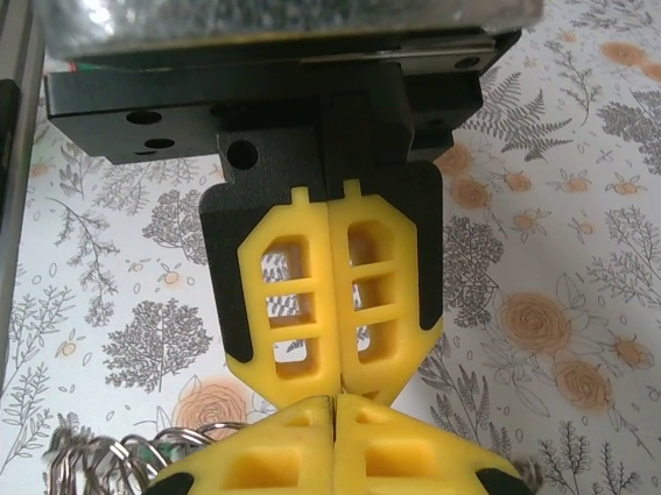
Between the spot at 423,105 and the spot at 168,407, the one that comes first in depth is the spot at 423,105.
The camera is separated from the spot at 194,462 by 6.6 centimeters.
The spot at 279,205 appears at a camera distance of 9.6 centimeters.
